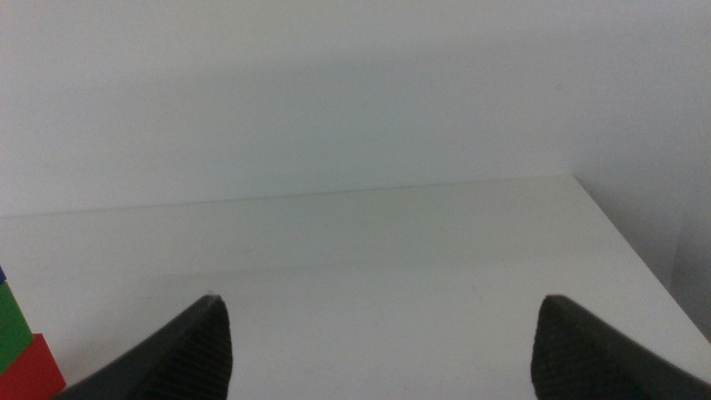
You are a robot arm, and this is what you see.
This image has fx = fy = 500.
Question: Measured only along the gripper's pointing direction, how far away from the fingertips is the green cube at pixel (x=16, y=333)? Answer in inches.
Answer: Estimated 7.6 inches.

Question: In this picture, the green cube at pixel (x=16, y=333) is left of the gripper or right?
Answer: That's left.

